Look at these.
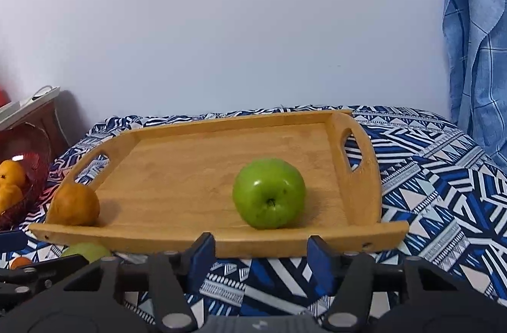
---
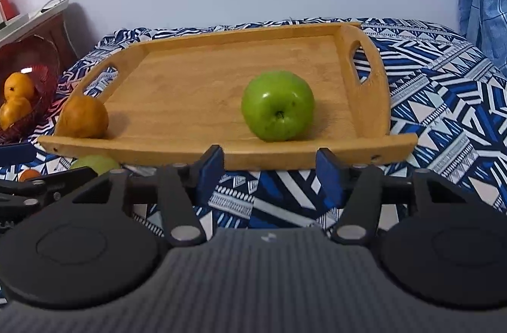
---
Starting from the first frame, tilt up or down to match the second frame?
down

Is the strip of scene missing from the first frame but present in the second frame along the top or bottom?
bottom

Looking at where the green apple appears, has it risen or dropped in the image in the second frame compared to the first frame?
risen

